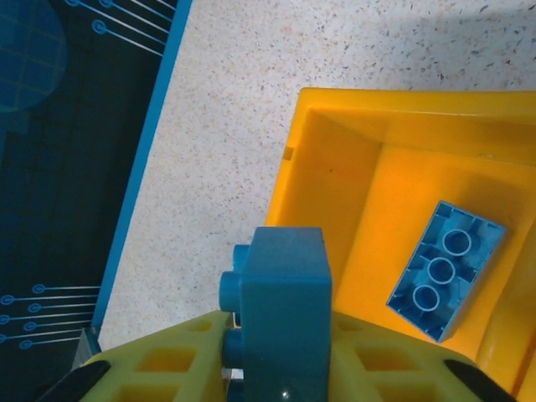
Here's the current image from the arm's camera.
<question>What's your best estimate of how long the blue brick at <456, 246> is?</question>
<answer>The object referred to as the blue brick at <456, 246> is roughly 2.4 inches long.</answer>
